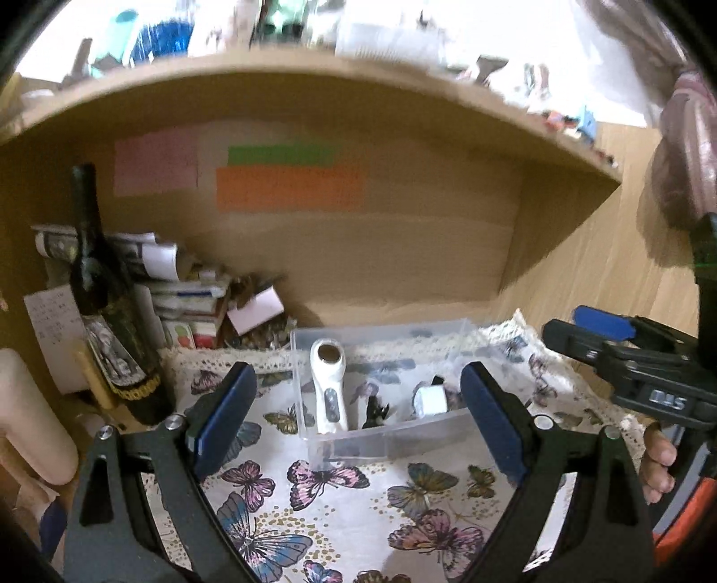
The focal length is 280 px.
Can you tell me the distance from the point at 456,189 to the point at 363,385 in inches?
13.32

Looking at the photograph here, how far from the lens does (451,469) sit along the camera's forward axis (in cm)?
23.8

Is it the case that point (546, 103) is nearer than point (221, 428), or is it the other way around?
point (221, 428)

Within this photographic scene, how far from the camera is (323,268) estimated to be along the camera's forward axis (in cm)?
41.9

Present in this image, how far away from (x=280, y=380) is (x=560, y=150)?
1.433 feet

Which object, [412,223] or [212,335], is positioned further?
[412,223]

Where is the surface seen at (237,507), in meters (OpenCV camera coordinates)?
(-0.110, 0.198, 0.173)

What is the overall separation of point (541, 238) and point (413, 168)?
261 mm

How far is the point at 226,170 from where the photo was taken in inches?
12.43

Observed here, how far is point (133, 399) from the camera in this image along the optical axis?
206 mm

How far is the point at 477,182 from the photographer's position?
1.366ft

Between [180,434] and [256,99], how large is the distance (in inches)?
10.24

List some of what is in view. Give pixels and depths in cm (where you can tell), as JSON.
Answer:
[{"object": "white adapter", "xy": [430, 399], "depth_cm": 29.0}, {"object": "dark bottle", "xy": [112, 323]}, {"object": "clear plastic bin", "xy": [381, 395]}, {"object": "butterfly cloth", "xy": [341, 502], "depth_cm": 20.0}]

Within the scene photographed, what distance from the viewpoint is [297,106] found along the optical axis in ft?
0.798

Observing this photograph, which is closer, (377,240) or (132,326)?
(132,326)

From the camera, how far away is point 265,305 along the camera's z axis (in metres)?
0.339

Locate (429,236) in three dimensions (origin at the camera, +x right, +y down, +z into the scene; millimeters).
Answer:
(117, -88, 441)

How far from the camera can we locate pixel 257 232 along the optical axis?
0.367 metres
